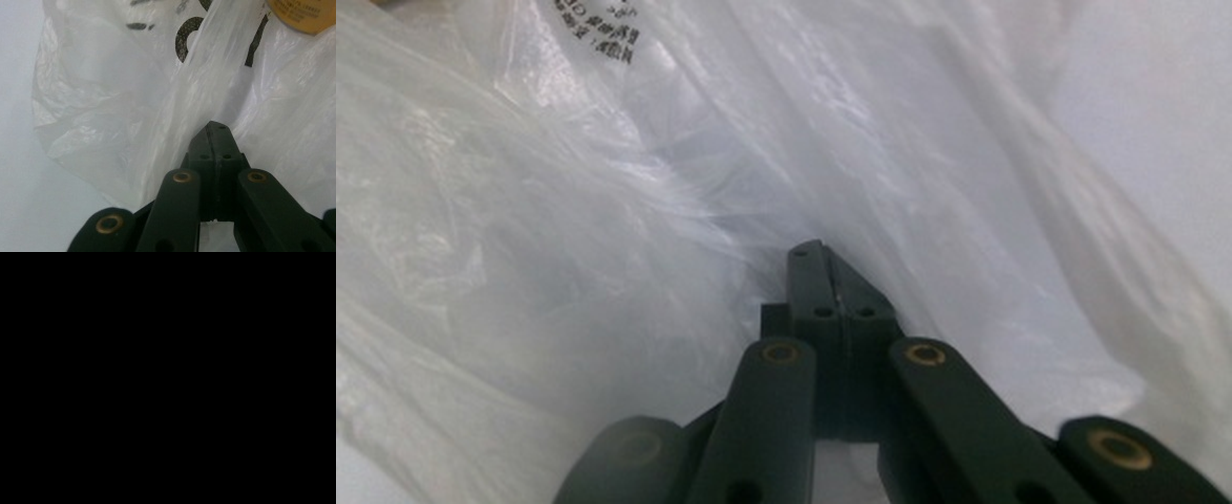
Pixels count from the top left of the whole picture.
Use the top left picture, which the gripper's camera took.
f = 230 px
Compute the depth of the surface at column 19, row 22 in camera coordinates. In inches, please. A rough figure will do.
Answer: 6
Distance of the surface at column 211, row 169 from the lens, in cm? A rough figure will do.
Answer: 8
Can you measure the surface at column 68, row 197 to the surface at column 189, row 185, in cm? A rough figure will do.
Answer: 8
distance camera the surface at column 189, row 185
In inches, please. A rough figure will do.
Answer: 3
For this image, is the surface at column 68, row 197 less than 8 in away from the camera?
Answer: yes
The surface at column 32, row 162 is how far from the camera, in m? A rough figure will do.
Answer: 0.13
